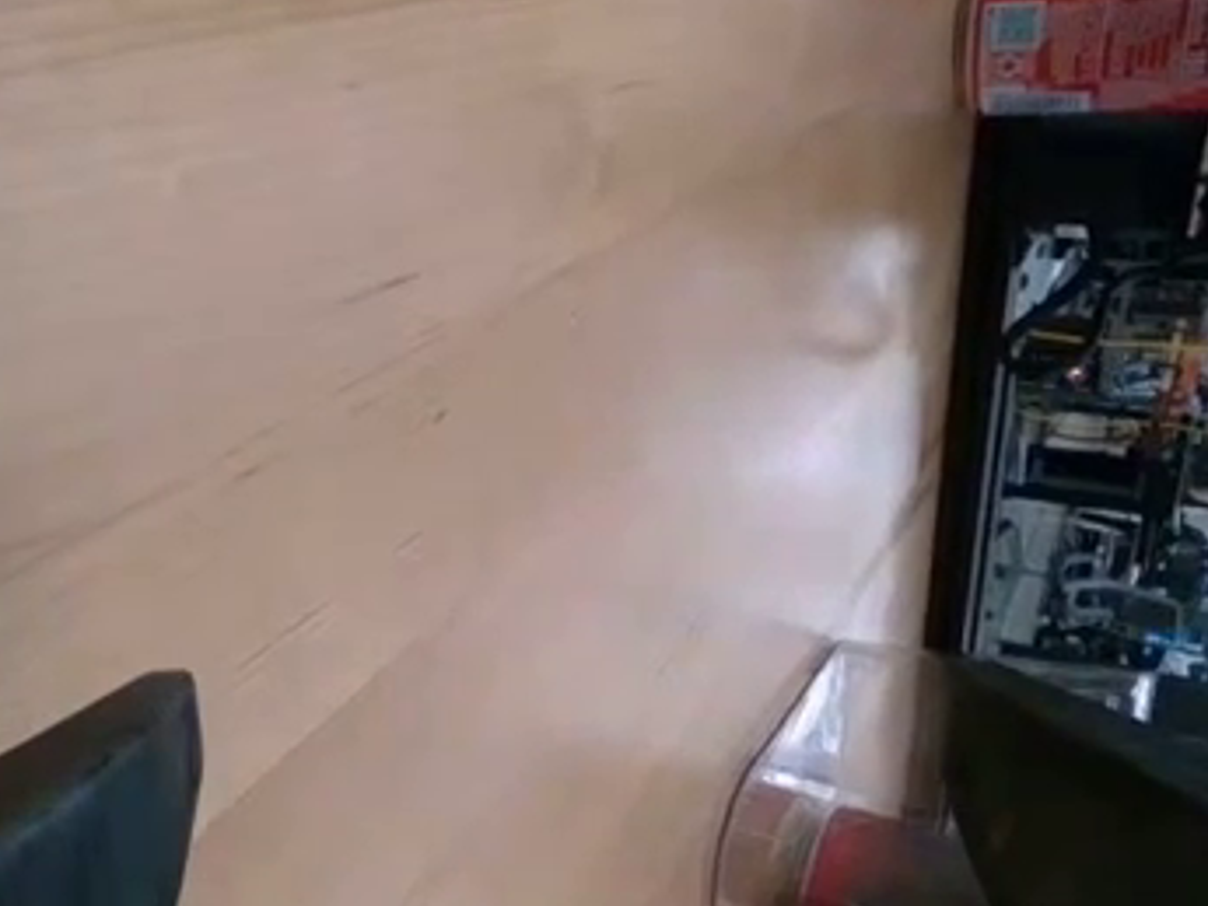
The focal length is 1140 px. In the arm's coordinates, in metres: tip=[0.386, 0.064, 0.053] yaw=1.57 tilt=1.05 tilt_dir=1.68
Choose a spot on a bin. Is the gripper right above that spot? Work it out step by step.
Bin: pixel (768, 851)
Going straight down, the gripper lands at: (128, 632)
Error right in the picture ≈ 0.261 m
Error up in the picture ≈ -0.157 m
Picture right, in the arm's axes = (cos(yaw), sin(yaw)) = (cos(1.57), sin(1.57)) = (0.001, 1.000)
Picture up, in the arm's axes = (-sin(yaw), cos(yaw)) = (-1.000, 0.001)
Move = error right × picture right + error up × picture up = 0.261 × (0.001, 1.000) + (-0.157) × (-1.000, 0.001) = (0.157, 0.261) m
Goal = tip + move = (0.386, 0.064) + (0.157, 0.261) = (0.543, 0.325) m
Length of the move = √(0.157² + 0.261²) = 0.305 m
Lined up (within 0.02 m)? 0.305 ≥ 0.02, so no
